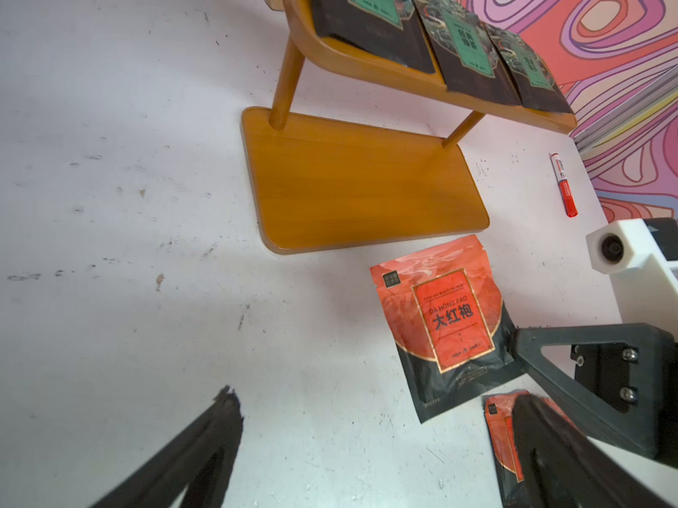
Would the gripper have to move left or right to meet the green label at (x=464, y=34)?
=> right
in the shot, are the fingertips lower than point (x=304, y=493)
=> no
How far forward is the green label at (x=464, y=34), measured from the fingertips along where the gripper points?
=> about 0.187 meters
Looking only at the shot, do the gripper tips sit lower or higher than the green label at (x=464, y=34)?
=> lower
